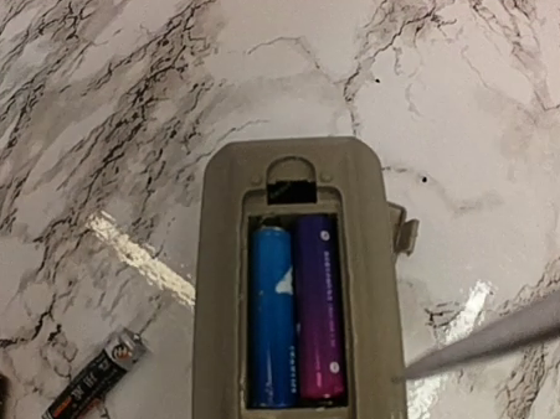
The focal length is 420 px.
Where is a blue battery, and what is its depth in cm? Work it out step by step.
Location: (272, 316)
Edge pixels: (273, 227), (273, 407)
Size in the image = 407 - 227 = 180 px
Physical size ≈ 4.1 cm
Depth = focal length × physical size / size in the image = 420 × 4.1 / 180 = 9.6 cm
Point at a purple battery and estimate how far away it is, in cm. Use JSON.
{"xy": [322, 367], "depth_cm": 8.7}
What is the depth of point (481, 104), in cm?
15.9
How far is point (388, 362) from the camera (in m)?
0.087
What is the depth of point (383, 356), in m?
0.088
